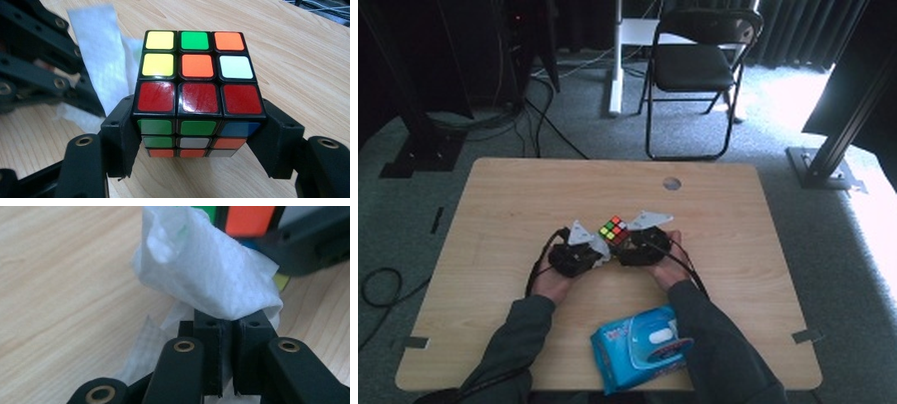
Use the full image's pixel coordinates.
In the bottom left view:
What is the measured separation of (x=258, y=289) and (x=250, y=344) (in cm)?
1.7

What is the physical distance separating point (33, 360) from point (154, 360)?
7.0 cm

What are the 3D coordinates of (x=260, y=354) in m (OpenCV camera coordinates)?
(0.026, 0.015, 0.073)

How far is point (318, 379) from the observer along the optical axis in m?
0.053

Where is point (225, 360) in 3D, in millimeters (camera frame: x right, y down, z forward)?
(18, 19, 84)

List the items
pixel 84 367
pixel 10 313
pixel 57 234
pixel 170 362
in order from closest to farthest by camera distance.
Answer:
pixel 170 362 → pixel 84 367 → pixel 10 313 → pixel 57 234

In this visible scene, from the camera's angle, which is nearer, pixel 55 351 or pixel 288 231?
pixel 288 231

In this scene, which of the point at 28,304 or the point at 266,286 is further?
the point at 28,304

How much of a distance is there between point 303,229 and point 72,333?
13.4 cm

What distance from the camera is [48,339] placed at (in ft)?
0.494

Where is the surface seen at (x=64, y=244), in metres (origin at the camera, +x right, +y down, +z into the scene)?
(-0.082, -0.045, 0.190)

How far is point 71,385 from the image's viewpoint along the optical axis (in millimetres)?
136

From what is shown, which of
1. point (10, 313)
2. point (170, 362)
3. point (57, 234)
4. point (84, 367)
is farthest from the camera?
point (57, 234)

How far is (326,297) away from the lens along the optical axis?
0.152 metres

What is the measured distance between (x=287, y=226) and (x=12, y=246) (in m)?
0.194

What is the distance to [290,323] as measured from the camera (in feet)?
0.474

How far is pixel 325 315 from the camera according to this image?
0.477 ft

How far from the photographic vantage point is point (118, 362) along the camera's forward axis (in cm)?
13.9

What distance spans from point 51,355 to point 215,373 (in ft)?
0.349

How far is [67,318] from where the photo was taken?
15.7 centimetres

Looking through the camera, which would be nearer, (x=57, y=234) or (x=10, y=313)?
(x=10, y=313)

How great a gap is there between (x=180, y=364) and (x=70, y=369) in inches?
3.90

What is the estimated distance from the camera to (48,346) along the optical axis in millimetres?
148
